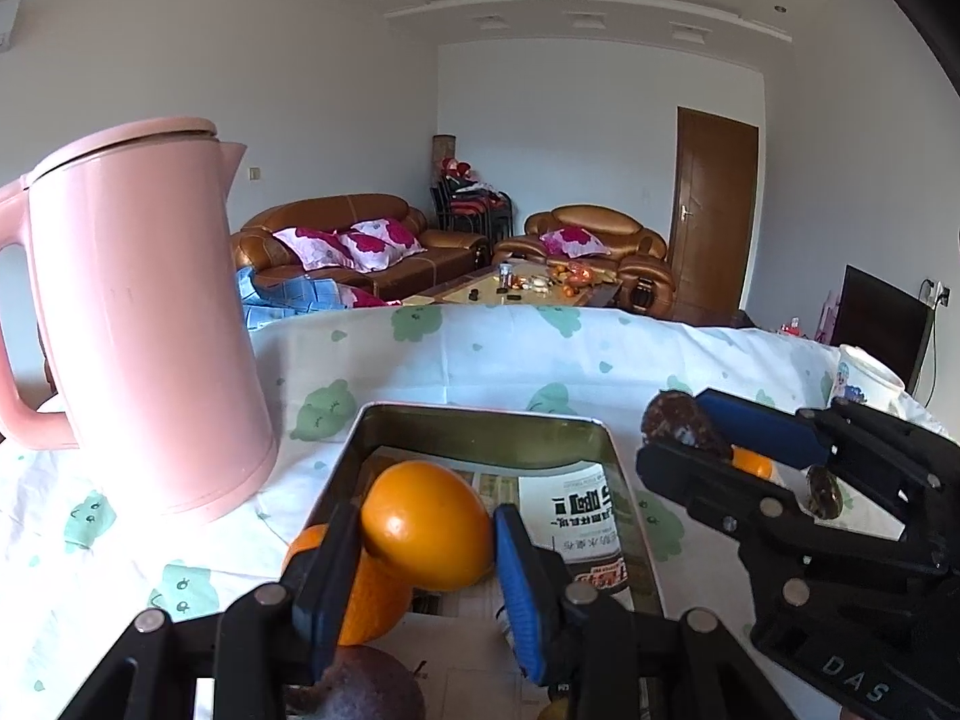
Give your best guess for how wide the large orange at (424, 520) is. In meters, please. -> around 0.040 meters
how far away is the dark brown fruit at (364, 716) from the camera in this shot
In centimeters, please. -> around 9.5 centimeters
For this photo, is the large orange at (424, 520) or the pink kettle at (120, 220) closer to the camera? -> the large orange
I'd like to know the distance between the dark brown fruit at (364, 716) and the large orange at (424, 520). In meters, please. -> around 0.063 meters
